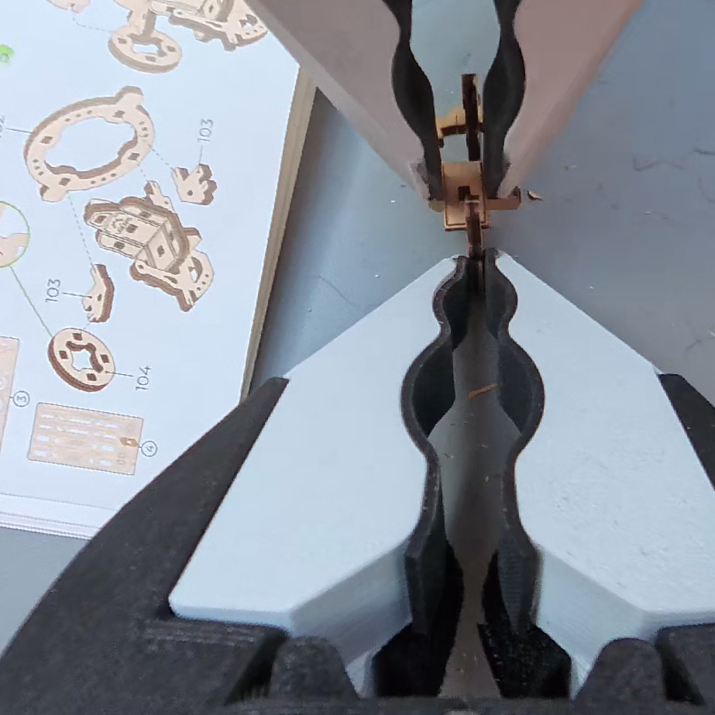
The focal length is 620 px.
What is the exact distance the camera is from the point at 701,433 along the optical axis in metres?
0.08

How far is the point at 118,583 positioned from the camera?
0.248 feet

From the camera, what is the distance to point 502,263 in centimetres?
12.1

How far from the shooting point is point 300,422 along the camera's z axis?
0.09m

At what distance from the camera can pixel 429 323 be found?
0.11m

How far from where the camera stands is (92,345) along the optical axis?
0.16m

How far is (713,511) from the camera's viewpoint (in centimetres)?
6.8

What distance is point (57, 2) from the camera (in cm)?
15.6

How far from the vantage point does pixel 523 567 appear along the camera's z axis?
0.231 ft
